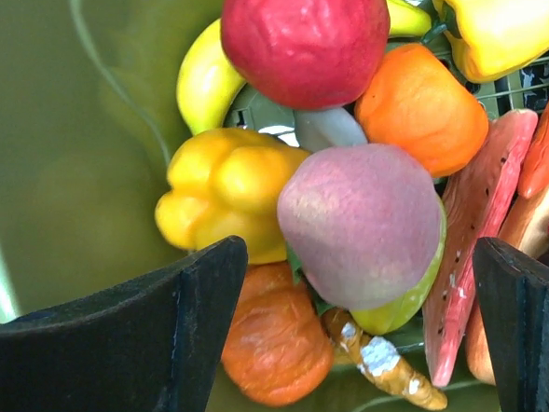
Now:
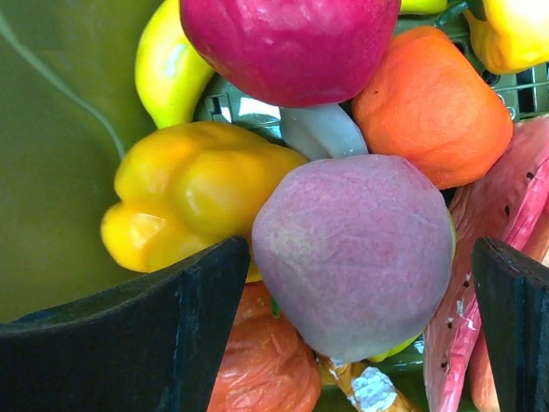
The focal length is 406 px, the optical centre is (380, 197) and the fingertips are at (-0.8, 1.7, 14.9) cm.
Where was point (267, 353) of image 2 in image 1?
[288, 318]
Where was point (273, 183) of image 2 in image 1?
[293, 168]
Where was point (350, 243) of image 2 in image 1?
[356, 203]
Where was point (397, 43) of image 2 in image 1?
[389, 56]
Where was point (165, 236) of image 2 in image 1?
[207, 216]
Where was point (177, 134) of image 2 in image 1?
[214, 135]
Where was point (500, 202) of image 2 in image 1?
[481, 187]
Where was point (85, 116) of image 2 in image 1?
[139, 124]
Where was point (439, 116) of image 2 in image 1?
[424, 112]
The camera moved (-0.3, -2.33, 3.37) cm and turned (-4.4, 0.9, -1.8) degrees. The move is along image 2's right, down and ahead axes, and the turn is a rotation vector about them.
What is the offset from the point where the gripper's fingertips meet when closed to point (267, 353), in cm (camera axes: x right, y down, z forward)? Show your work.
Same point in image 1: (288, 318)
Lens distortion: small
Corrected for the turn = (288, 318) rotated by (4.4, -0.9, 1.8) degrees = (280, 282)
Parallax in y = 282 - 353 = -71 px
Pixels from centre = 282 - 197 = 85 px
Depth = (focal length * move down - pixels from centre * move ahead) / parallax = (406 * (-2.33) - 85 * 3.37) / (-71) = (-945.98 - 286.45) / (-71) = -1232.43 / (-71) = 17.4 cm
Right of the camera = (x - centre x) * depth / focal length = (267 - 380) * 17.4 / 406 = -4.8 cm
Down from the camera = (y - centre y) * depth / focal length = (353 - 197) * 17.4 / 406 = 6.7 cm
From the fingertips = (right, down, depth) - fingertips = (-4.8, 6.7, 17.4) - (-0.8, 1.7, 14.9) = (-4.0, 5.0, 2.5) cm
Between the fingers? no
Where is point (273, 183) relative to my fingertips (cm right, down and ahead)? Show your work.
Same point in image 1: (293, 168)
Lens distortion: small
Corrected for the turn = (293, 168) rotated by (4.4, -0.9, 1.8) degrees = (287, 133)
Parallax in y = 133 - 183 = -50 px
Pixels from centre = 133 - 197 = -64 px
Depth = (focal length * move down - pixels from centre * move ahead) / parallax = (406 * (-2.33) - (-64) * 3.37) / (-50) = (-945.98 - (-215.68)) / (-50) = -730.3 / (-50) = 14.6 cm
Right of the camera = (x - centre x) * depth / focal length = (273 - 380) * 14.6 / 406 = -3.8 cm
Down from the camera = (y - centre y) * depth / focal length = (183 - 197) * 14.6 / 406 = -0.5 cm
From the fingertips = (right, down, depth) - fingertips = (-3.8, -0.5, 14.6) - (-0.8, 1.7, 14.9) = (-3.0, -2.2, -0.3) cm
Between the fingers? no
